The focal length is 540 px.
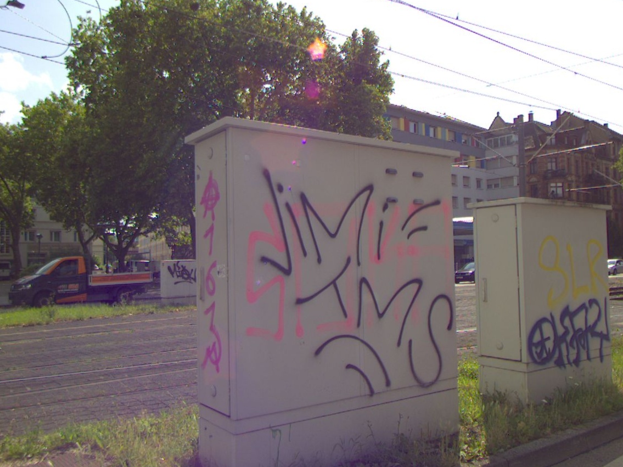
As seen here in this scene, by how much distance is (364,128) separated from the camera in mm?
33400

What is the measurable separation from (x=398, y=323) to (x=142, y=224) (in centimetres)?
5750

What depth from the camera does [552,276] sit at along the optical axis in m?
5.26

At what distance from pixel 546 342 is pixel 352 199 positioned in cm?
262

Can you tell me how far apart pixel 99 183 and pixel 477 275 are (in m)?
29.7

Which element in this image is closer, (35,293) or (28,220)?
(35,293)

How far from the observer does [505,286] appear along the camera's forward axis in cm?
502

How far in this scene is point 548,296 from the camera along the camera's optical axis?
517cm

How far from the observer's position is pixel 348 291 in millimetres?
3674

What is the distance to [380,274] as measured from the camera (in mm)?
3879

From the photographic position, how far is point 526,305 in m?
4.95

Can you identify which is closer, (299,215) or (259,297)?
(259,297)

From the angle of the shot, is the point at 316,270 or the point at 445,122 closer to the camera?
the point at 316,270

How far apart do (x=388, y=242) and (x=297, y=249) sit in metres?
0.82

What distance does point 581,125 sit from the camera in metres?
80.0

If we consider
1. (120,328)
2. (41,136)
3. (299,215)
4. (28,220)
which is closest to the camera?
(299,215)

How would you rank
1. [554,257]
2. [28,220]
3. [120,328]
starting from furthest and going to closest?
1. [28,220]
2. [120,328]
3. [554,257]

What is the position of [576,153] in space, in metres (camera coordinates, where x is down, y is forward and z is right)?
(-10.67, 77.98, 36.61)

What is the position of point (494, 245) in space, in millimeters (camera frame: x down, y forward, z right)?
(105, 5095, 1676)

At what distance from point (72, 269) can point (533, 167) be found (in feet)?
223

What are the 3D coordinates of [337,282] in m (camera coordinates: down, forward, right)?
(0.32, 3.63, 0.17)

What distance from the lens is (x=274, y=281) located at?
10.9 feet

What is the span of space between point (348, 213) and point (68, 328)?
29.6 ft
